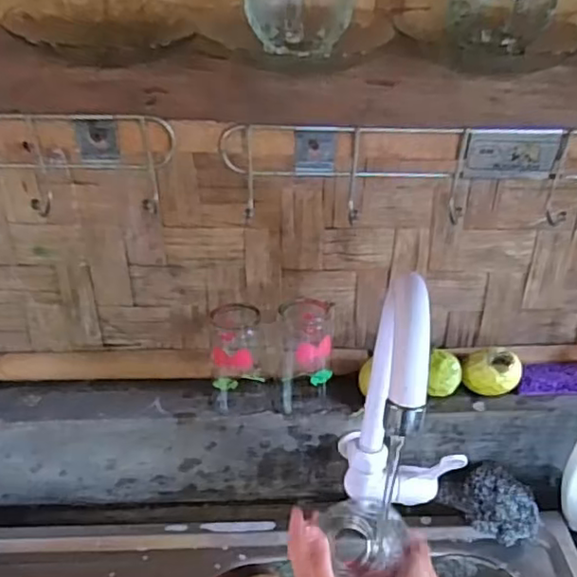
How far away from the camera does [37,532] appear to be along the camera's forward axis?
65.4 cm

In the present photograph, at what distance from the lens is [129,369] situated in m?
0.68

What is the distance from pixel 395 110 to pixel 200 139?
0.408 ft

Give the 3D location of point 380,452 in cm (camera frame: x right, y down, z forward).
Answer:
(8.7, 15.8, 56.7)

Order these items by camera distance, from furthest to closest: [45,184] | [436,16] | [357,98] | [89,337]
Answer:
[89,337], [45,184], [436,16], [357,98]

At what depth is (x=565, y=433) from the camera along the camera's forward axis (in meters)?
0.64

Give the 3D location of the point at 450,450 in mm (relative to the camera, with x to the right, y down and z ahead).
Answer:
(175, 179, 648)

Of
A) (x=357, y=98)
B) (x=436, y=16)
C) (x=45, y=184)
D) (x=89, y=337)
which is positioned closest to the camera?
(x=357, y=98)

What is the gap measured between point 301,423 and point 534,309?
281mm

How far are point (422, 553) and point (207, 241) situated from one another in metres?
0.36

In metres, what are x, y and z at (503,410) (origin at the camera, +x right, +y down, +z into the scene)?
(0.224, 0.131, 0.629)

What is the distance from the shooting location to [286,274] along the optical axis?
656mm

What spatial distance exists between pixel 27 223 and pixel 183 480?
0.31 metres

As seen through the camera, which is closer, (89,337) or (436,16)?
(436,16)

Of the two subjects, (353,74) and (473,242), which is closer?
(353,74)

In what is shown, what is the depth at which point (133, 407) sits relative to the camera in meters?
0.64

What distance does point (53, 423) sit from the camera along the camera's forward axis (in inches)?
24.73

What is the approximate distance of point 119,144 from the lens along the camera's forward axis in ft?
1.32

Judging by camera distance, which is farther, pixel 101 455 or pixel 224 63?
pixel 101 455

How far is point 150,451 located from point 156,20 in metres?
0.40

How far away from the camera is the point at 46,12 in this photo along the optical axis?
544 millimetres

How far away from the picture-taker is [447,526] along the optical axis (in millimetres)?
631

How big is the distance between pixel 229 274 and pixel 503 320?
300 millimetres
